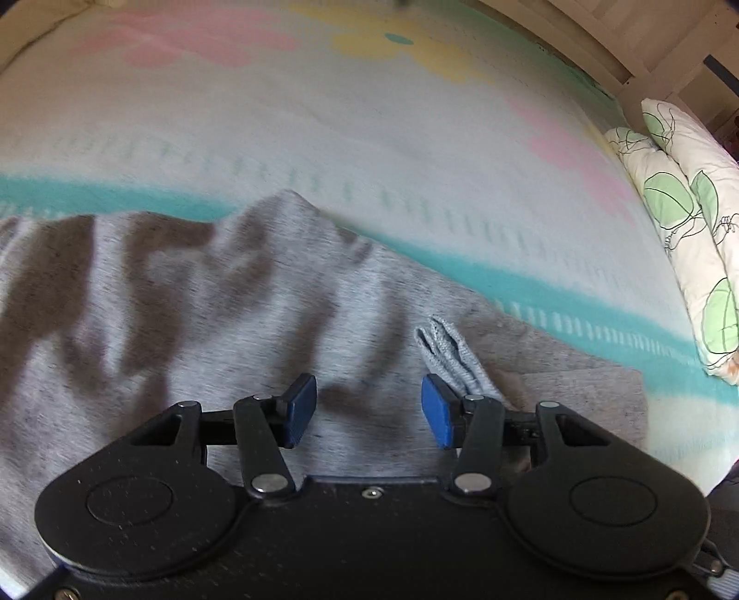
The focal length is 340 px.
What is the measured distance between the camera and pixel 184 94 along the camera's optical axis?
222mm

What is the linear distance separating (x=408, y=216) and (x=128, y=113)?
25.0 centimetres

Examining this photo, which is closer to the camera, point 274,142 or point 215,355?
point 215,355

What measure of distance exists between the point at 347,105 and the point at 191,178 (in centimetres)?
17.2

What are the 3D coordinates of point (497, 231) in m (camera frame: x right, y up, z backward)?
(0.111, 0.070, -0.291)

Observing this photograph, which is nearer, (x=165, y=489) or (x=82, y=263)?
(x=165, y=489)

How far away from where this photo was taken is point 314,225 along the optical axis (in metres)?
0.190

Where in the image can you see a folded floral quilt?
(693,221)

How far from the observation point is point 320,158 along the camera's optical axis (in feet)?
0.801

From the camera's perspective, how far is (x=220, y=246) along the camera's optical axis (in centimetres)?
16.8

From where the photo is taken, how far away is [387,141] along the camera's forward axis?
28.4 cm

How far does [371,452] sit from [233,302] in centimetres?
9.7

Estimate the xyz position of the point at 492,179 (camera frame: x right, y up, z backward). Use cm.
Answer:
(12.3, 13.5, -32.7)

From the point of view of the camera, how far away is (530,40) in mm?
909

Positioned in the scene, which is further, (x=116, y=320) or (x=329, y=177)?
(x=329, y=177)

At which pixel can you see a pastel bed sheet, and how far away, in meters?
(323,120), 0.265 meters

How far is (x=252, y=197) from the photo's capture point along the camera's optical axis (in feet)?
0.675

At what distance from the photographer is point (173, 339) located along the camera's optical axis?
5.61 inches

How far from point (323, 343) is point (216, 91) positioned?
24.7 cm
